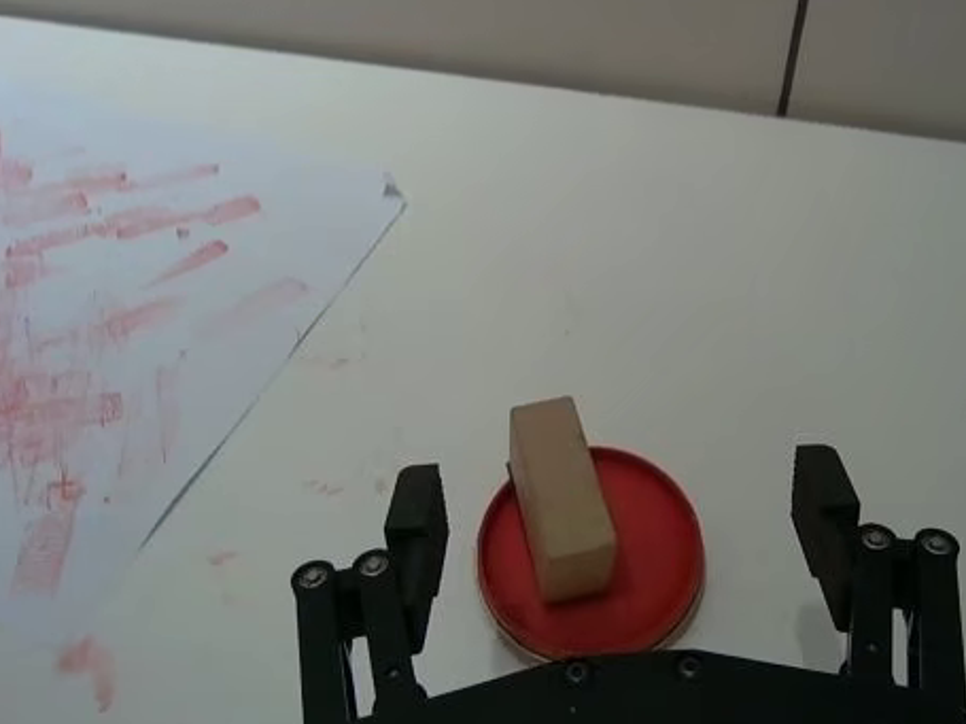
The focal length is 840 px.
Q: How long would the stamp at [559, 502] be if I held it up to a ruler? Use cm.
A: 5.2 cm.
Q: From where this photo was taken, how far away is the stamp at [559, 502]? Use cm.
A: 21.1 cm.
